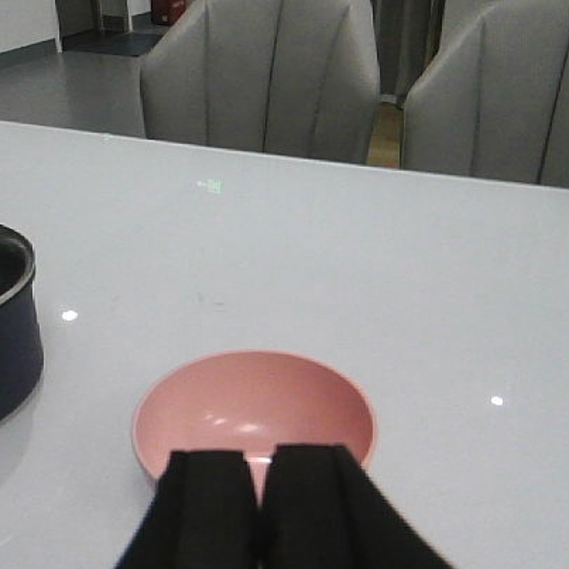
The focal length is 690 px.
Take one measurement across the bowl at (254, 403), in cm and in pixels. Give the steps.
True span ≈ 13.2 cm
Opposite edges: (142, 400), (374, 446)
Span in pixels = √((374 − 142)² + (446 − 400)²) = 237 px
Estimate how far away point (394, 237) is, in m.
0.719
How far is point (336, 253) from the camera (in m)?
0.688
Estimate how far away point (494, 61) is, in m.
1.207
